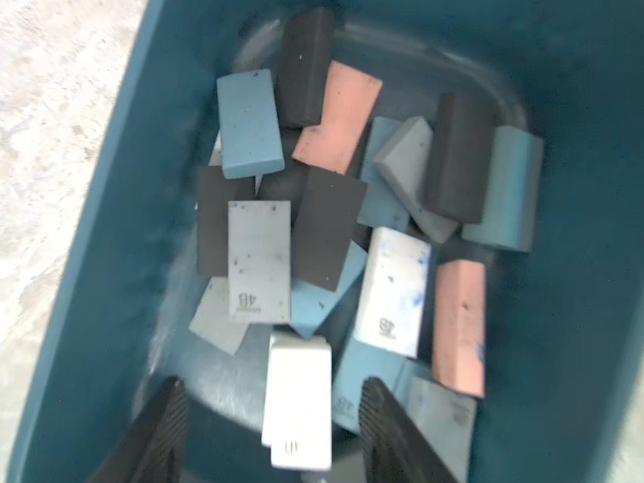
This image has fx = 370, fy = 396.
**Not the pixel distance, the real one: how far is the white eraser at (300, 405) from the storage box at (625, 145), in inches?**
That's roughly 5.6 inches.

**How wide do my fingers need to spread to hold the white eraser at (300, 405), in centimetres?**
About 2.4 centimetres.

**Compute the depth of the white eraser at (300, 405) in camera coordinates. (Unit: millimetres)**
Roughly 148 millimetres.

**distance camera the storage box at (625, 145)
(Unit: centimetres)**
11.4 centimetres or so.

